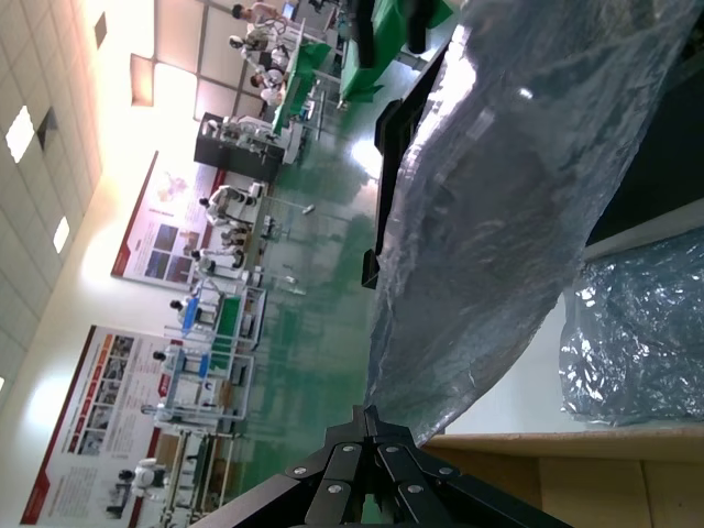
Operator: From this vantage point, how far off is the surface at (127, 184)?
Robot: 789.1 centimeters
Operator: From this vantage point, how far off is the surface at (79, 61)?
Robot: 599.5 centimeters
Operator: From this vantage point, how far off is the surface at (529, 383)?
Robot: 51.0 centimeters
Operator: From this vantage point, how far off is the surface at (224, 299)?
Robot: 655.4 centimeters
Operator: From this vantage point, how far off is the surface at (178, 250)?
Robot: 793.4 centimeters
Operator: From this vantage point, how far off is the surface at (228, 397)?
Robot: 646.9 centimeters
